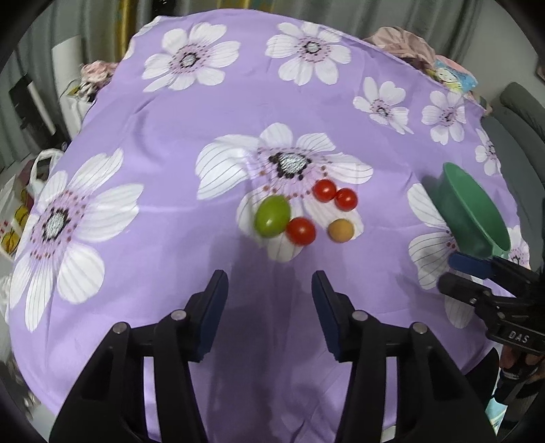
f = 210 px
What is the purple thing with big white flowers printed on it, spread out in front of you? A tablecloth
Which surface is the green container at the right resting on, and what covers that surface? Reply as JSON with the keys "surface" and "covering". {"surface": "table", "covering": "floral cloth"}
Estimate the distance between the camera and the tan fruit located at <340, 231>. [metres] 0.203
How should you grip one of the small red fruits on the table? Close your fingers around it gently, so that you don't squash it or send it rolling away.
